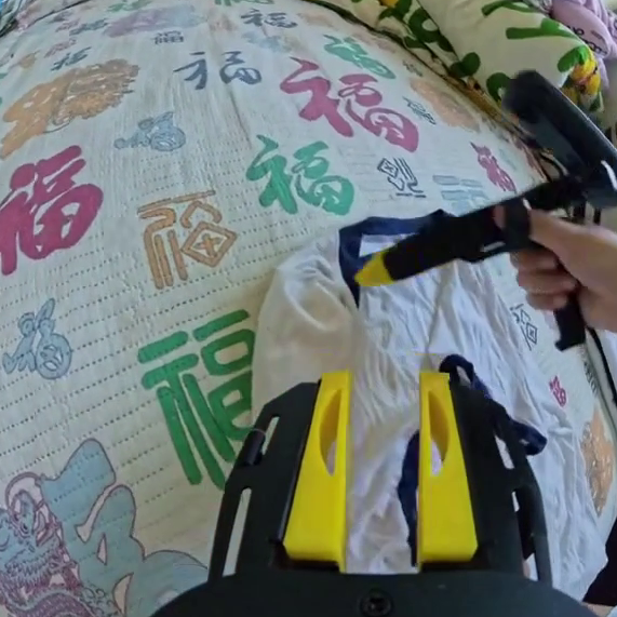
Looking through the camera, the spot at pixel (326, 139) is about 27.8 centimetres away.
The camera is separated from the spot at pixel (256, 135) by 25.0 centimetres.
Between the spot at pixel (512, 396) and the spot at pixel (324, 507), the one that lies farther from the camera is the spot at pixel (512, 396).
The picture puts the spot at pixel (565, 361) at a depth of 28.9 centimetres.
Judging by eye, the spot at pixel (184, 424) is 15.5 centimetres from the camera.
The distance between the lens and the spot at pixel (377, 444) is 17.6 centimetres.
